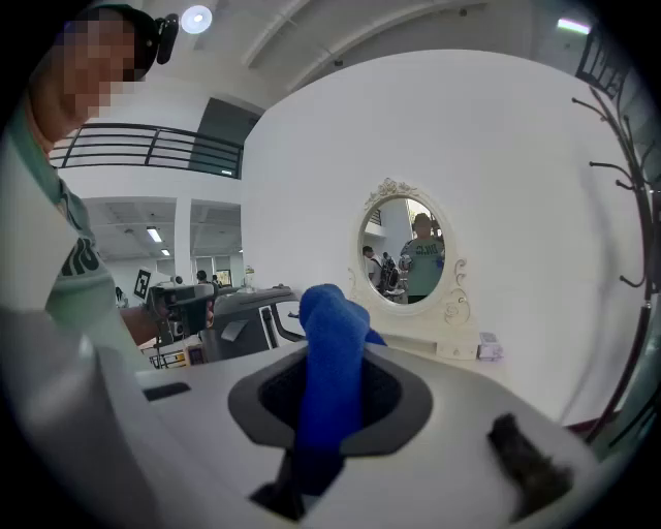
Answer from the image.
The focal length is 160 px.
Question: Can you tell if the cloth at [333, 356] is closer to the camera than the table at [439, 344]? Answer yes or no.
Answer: Yes

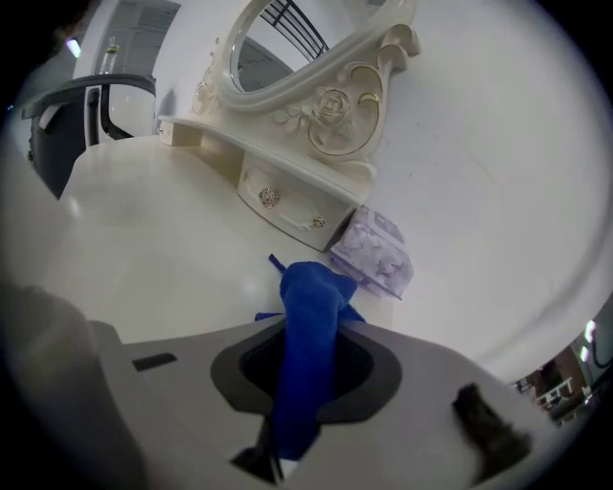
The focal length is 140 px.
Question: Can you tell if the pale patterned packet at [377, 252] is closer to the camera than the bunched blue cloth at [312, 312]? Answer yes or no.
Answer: No

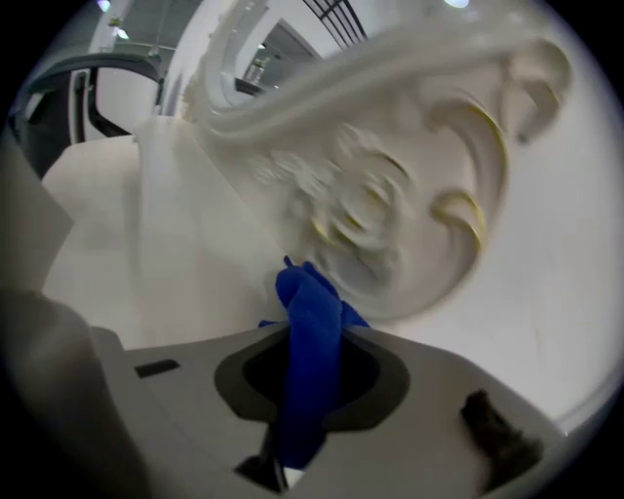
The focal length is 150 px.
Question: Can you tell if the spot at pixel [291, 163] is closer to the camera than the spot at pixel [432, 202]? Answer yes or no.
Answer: No

